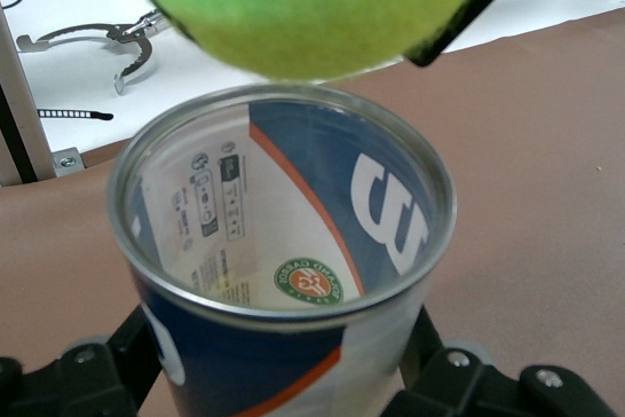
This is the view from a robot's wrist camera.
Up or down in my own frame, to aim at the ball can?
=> Looks like up.
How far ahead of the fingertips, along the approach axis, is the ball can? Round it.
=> Approximately 1 cm.
